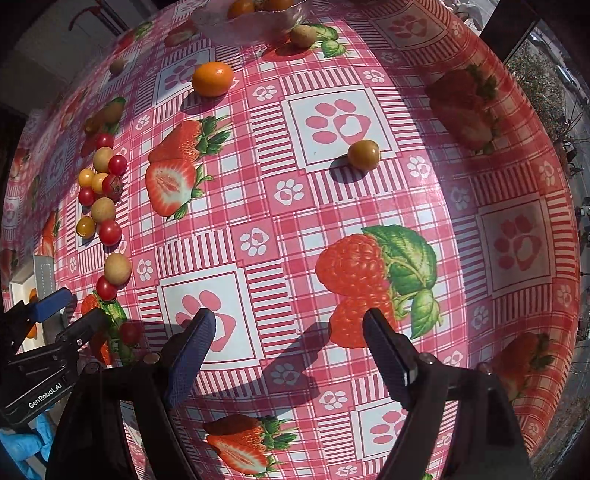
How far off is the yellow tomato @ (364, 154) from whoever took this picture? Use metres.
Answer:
~0.136 m
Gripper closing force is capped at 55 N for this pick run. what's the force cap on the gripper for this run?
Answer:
The closing force is capped at 55 N.
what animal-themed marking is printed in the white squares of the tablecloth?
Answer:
Paw prints
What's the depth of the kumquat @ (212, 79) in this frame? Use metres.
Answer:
~0.143 m
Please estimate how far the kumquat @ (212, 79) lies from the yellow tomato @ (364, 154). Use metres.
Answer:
~0.133 m
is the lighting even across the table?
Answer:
No, bright light falls on the middle while the right side is in shadow.
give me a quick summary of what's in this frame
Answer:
A wrist-camera view of a table where small round fruits or tomatoes in red, yellow, orange and tan sit on a printed cloth, with black gripper fingers in the foreground.
